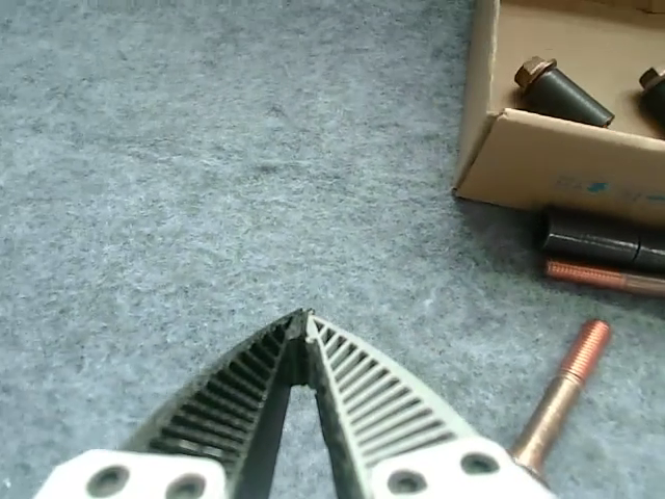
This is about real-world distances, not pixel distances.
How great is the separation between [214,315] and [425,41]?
17.7 centimetres

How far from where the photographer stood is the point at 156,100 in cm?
22.5

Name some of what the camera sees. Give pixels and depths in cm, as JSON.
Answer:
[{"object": "loose bolt", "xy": [560, 397], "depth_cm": 16.2}]

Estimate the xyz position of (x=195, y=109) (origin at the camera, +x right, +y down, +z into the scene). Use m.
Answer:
(-0.065, -0.067, 0.223)

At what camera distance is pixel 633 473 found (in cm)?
15.9

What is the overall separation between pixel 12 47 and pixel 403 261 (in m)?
0.226

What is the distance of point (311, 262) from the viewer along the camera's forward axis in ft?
0.623

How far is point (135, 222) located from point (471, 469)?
16.6 centimetres

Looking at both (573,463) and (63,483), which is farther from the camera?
(573,463)

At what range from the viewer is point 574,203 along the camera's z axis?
0.186 m

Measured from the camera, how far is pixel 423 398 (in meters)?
0.094

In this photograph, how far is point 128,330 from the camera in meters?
0.176

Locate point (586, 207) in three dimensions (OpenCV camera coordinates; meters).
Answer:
(0.100, -0.017, 0.186)

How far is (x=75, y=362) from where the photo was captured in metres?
0.171

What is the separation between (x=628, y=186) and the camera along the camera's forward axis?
0.557 feet

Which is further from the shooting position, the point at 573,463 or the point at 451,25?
the point at 451,25
